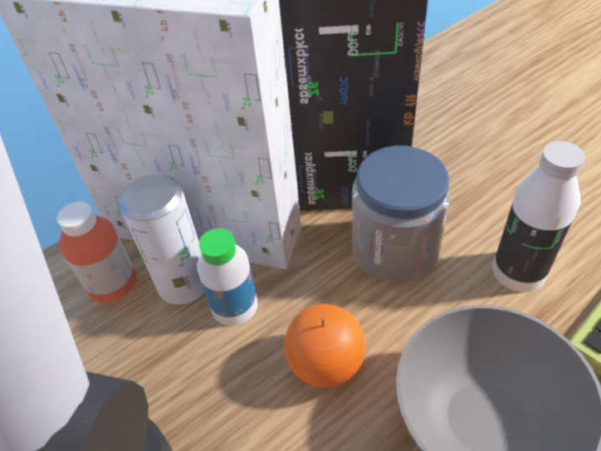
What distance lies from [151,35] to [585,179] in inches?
19.17

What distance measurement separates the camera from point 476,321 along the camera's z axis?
475 mm

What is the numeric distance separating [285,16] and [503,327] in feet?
1.02

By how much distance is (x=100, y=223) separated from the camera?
515 mm

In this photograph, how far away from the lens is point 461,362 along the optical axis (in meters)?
0.48

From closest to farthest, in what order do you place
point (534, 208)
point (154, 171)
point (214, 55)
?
1. point (214, 55)
2. point (534, 208)
3. point (154, 171)

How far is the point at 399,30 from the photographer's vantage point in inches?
18.05

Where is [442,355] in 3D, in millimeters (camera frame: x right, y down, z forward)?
(120, 110, 480)

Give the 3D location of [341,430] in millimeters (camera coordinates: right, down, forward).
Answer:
(34, 168, 466)

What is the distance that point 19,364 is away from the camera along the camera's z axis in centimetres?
27.8

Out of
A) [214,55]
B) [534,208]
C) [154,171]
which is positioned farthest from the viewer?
[154,171]

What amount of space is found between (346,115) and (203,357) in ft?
0.85

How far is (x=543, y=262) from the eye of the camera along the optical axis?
1.658ft

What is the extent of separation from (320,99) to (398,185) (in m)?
0.11

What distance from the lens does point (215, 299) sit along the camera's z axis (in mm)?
505

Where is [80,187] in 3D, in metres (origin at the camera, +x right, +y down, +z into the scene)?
(-0.327, -0.057, 0.838)

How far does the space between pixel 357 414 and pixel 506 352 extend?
0.446ft

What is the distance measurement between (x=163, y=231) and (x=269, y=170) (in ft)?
0.33

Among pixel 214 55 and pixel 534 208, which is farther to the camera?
pixel 534 208

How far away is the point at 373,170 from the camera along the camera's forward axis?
506 millimetres

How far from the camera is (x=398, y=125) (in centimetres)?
53.3
